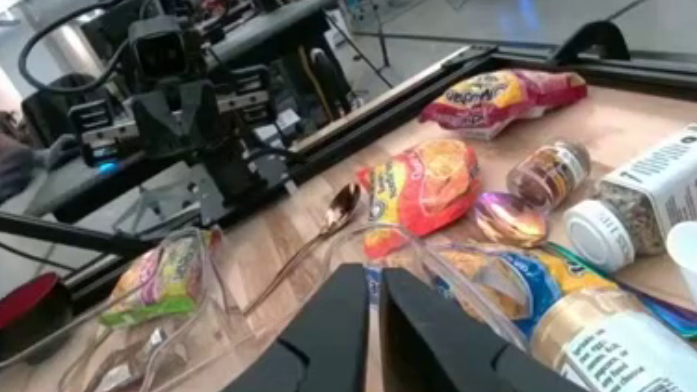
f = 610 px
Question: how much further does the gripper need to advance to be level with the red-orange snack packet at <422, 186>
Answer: 15.4 inches.

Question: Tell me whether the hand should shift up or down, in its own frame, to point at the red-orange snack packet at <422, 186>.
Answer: Down.

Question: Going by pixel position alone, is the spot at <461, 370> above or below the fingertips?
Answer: Below.

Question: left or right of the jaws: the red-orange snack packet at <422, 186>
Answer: Right.

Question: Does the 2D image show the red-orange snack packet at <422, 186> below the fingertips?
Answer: No.

